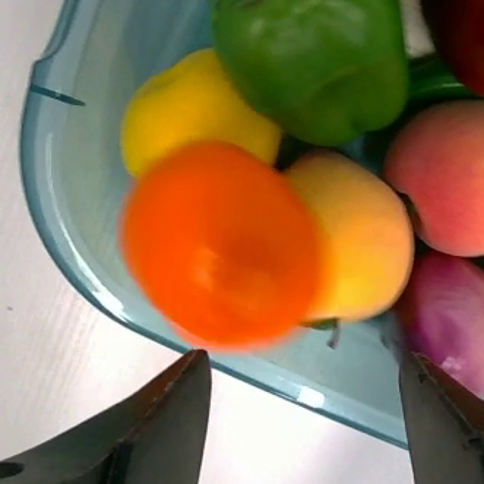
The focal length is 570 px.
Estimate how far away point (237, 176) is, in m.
0.199
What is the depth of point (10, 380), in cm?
33.1
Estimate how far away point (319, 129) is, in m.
0.243
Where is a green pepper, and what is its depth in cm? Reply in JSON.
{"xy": [306, 16], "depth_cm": 19.6}
